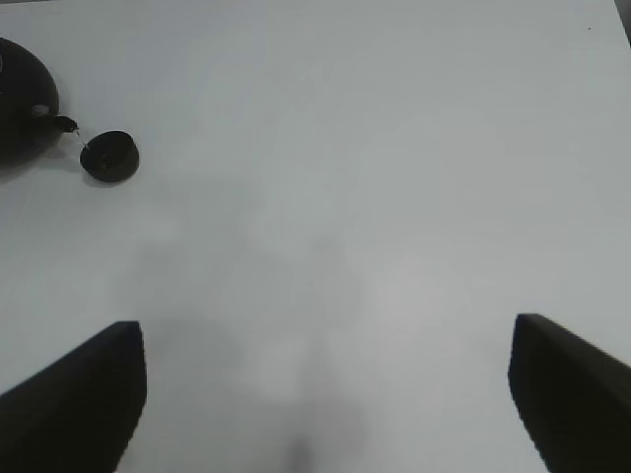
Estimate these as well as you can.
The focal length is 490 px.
> left or right to line up w/ the kettle?
A) right
B) left
B
> left or right to line up w/ the cup?
A) left
B) right
A
> Up or down, in the image from the gripper's camera, to point the fingers at the kettle?
A) up
B) down
A
> Is the kettle beyond where the jaws end up after a 0.64 meters advance along their pointing direction?
A) No
B) Yes
A
> Forward gap along the gripper's pointing direction between gripper tips and the cup?
A) 0.32 meters
B) 0.15 meters
C) 1.47 meters
D) 0.68 meters
A
